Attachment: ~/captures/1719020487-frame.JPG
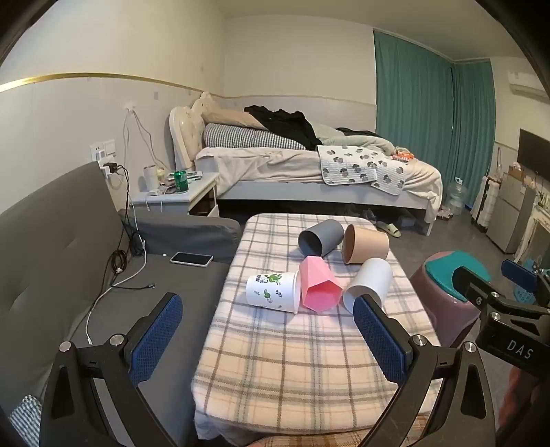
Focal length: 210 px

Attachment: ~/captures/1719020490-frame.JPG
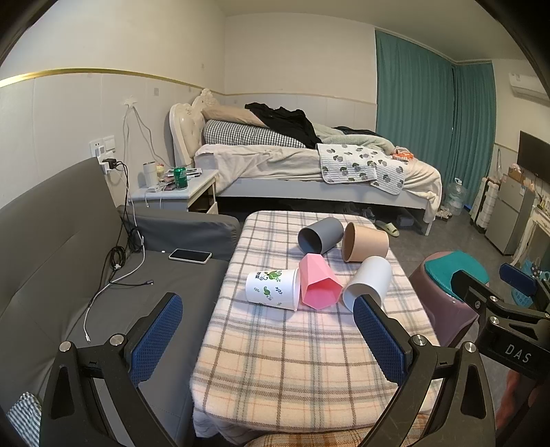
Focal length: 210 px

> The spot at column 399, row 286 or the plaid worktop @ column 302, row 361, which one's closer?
plaid worktop @ column 302, row 361
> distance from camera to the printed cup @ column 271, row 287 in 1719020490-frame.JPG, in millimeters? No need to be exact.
319
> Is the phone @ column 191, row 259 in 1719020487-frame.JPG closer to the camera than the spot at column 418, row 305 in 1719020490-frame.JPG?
No.
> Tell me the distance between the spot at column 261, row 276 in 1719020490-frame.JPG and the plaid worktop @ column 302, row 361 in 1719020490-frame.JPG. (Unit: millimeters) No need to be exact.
147
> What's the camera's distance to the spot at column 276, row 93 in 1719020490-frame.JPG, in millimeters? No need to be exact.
2311
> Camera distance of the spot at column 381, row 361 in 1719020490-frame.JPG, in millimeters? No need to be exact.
68
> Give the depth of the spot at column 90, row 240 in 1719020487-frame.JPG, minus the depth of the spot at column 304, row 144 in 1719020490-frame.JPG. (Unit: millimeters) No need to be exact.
-879
